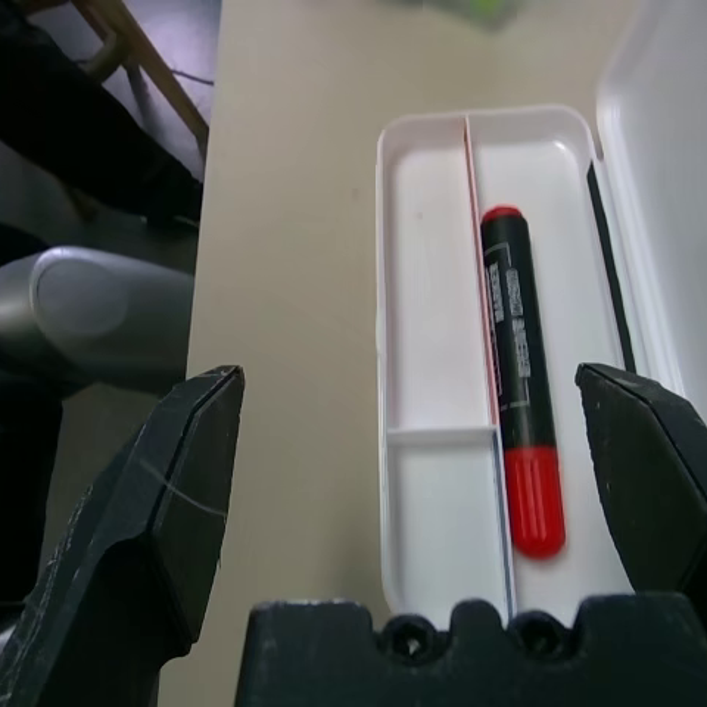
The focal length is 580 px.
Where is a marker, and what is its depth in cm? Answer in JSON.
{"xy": [530, 460], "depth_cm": 18.2}
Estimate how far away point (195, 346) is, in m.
0.229
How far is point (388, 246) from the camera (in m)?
0.237
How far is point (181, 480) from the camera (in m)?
0.086
